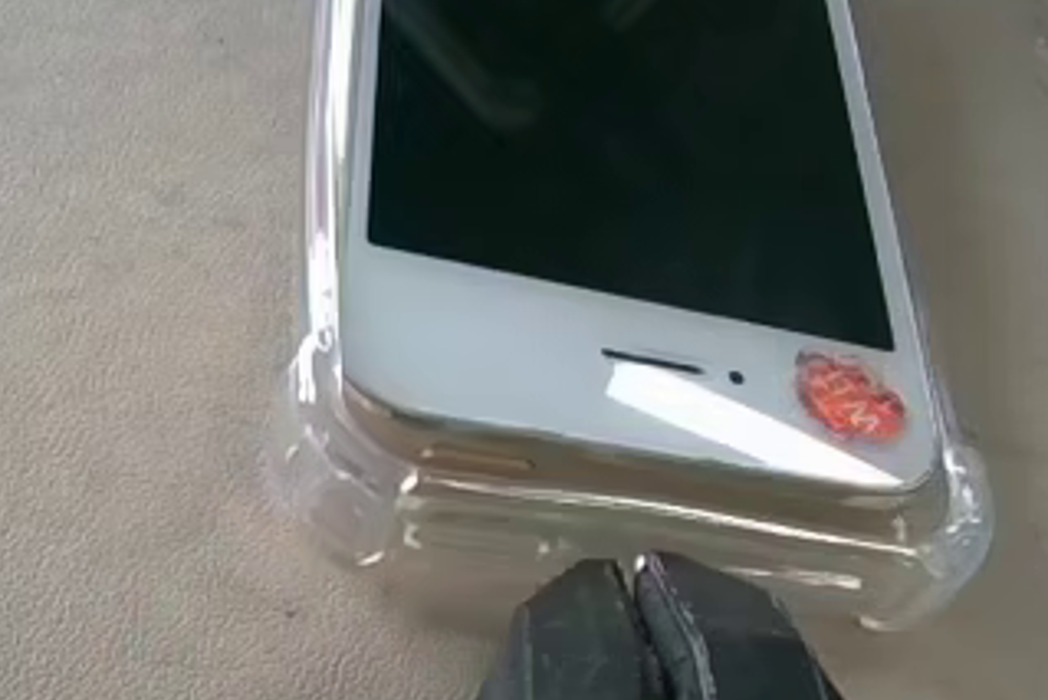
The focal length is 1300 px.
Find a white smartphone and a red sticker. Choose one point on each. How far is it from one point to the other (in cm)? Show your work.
White smartphone: at (615, 244), depth ~ 11.5 cm
Red sticker: at (842, 392), depth ~ 11.3 cm
Offset in the image plane ~ 2.4 cm
Depth offset = 11.5 - 11.3 = 0.2 cm
Distance = sqrt(offset in the image plane**2 + depth offset**2) = sqrt(2.4**2 + 0.2**2) = 2.4 cm
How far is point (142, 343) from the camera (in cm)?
11.1
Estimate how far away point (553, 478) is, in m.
0.103
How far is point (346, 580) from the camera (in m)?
0.104
